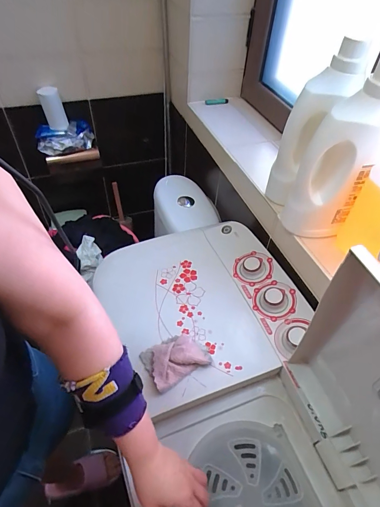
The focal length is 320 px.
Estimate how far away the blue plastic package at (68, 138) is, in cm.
129.4
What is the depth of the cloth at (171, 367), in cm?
59.3
